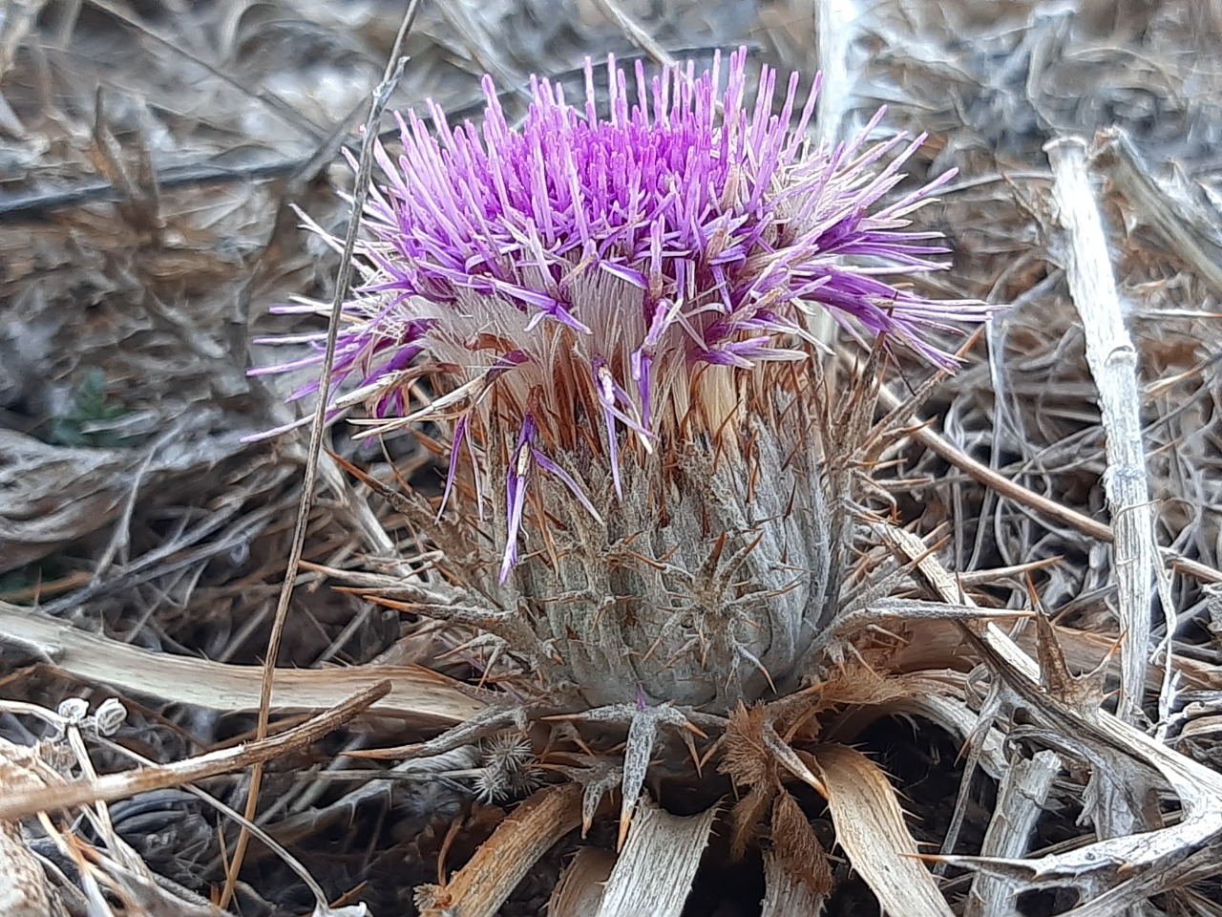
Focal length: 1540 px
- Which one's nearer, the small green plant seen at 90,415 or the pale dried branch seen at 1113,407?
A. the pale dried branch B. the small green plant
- A. the pale dried branch
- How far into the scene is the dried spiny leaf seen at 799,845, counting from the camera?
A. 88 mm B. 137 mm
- B. 137 mm
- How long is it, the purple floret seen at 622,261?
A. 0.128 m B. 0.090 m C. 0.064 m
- C. 0.064 m
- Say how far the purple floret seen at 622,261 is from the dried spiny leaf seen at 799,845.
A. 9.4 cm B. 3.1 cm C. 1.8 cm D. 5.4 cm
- D. 5.4 cm
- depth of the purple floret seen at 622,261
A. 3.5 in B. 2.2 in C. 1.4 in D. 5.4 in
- D. 5.4 in
